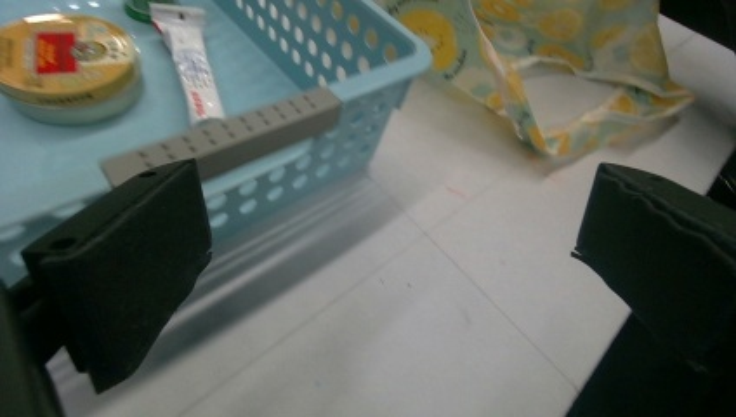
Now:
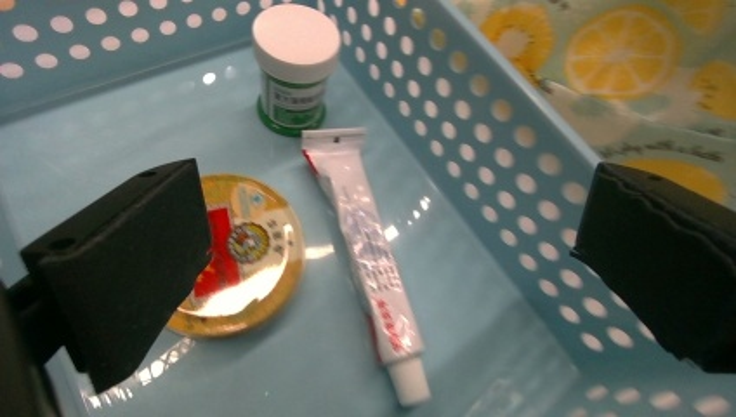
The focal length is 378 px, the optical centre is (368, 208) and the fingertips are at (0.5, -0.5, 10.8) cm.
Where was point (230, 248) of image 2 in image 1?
[71, 52]
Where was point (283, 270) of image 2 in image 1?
[116, 67]
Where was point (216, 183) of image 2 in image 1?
[68, 20]
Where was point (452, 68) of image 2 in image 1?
out of view
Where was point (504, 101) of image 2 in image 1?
out of view
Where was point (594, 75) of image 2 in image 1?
out of view
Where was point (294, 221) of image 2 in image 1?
[130, 43]
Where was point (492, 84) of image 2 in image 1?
out of view
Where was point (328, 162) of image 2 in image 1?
[172, 27]
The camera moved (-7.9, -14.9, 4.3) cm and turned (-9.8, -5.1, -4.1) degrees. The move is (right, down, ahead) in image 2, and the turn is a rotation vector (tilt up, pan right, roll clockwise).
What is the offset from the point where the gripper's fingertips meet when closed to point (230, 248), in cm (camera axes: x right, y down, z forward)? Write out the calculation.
Same point in image 1: (71, 52)
Lens distortion: small
Without the rotation = (71, 52) rotated by (9.8, 5.1, 4.1) degrees = (112, -38)
Shift in y = -38 - 248 = -286 px
Pixels from centre = -38 - 208 = -246 px
Depth = (focal length * move down - pixels from centre * move ahead) / shift = (378 * (-14.9) - (-246) * 4.3) / (-286) = (-5632.2 - (-1057.8)) / (-286) = -4574.4 / (-286) = 16.0 cm
Right of the camera = (x - centre x) * depth / focal length = (230 - 368) * 16.0 / 378 = -5.8 cm
Down from the camera = (y - centre y) * depth / focal length = (248 - 208) * 16.0 / 378 = 1.7 cm
From the fingertips = (right, down, depth) - fingertips = (-5.8, 1.7, 16.0) - (0.5, -0.5, 10.8) = (-6.3, 2.2, 5.2) cm
Between the fingers? no
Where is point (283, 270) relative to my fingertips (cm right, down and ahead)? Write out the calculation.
Same point in image 1: (116, 67)
Lens distortion: small
Without the rotation = (116, 67) rotated by (9.8, 5.1, 4.1) degrees = (156, -20)
Shift in y = -20 - 270 = -290 px
Pixels from centre = -20 - 208 = -228 px
Depth = (focal length * move down - pixels from centre * move ahead) / shift = (378 * (-14.9) - (-228) * 4.3) / (-290) = (-5632.2 - (-980.4)) / (-290) = -4651.8 / (-290) = 16.0 cm
Right of the camera = (x - centre x) * depth / focal length = (283 - 368) * 16.0 / 378 = -3.6 cm
Down from the camera = (y - centre y) * depth / focal length = (270 - 208) * 16.0 / 378 = 2.6 cm
From the fingertips = (right, down, depth) - fingertips = (-3.6, 2.6, 16.0) - (0.5, -0.5, 10.8) = (-4.1, 3.1, 5.2) cm
Between the fingers? no
